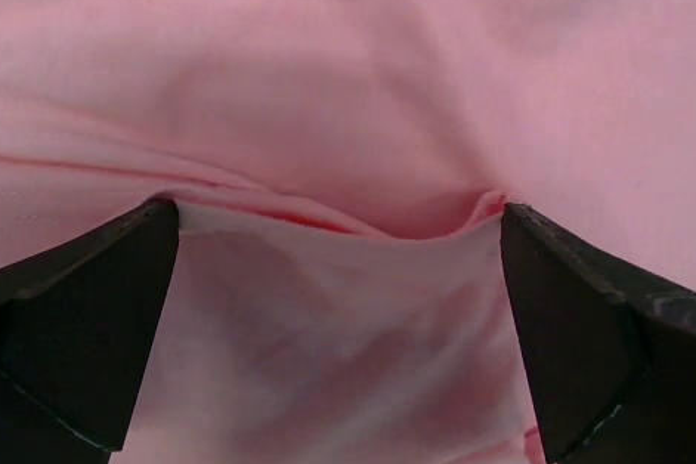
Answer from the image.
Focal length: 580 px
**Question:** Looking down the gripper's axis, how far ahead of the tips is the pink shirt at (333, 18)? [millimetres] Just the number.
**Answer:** 46

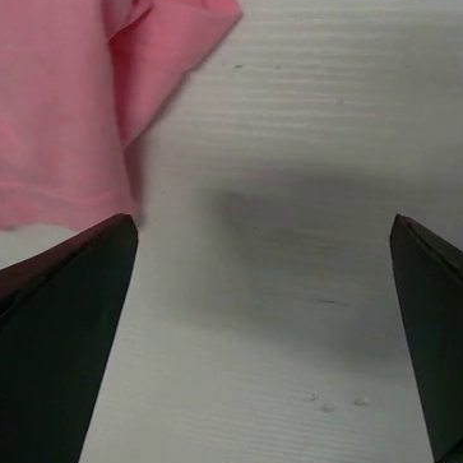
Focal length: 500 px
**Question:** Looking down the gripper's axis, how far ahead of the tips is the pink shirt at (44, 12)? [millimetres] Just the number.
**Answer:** 49

